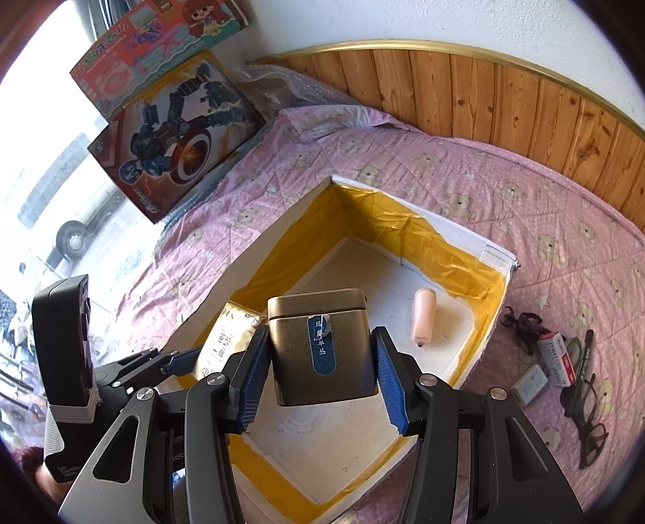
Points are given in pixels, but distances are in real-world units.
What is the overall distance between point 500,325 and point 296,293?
0.278 meters

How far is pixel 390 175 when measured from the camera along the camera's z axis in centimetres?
43.1

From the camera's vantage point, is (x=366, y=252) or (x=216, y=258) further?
(x=216, y=258)

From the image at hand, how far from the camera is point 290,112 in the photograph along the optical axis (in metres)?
0.538

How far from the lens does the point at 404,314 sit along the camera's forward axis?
289 mm

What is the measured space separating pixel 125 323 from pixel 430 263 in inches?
23.17

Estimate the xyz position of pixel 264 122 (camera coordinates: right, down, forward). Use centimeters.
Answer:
(-16.6, -43.5, 64.5)

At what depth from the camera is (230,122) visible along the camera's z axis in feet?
1.934

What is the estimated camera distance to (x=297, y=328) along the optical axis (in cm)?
10.7

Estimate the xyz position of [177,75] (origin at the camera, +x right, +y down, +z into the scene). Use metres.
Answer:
(-0.390, -0.530, 0.446)

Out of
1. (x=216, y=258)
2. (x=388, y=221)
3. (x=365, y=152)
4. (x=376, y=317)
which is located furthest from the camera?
(x=365, y=152)

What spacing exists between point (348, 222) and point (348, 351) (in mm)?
256

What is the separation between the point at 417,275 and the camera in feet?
1.020

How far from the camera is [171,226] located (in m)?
0.512

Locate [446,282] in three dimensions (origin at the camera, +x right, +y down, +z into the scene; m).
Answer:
(0.152, 0.018, 0.271)

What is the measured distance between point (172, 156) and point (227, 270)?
518 millimetres

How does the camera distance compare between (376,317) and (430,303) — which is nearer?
(430,303)

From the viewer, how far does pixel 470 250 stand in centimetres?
20.4

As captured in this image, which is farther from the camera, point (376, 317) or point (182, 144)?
point (182, 144)

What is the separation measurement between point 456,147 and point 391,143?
0.148 m

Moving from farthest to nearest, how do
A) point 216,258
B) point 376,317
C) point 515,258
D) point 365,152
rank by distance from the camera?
point 365,152 > point 216,258 > point 376,317 > point 515,258

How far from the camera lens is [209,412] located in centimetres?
5.9

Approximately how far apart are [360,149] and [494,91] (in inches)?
12.92
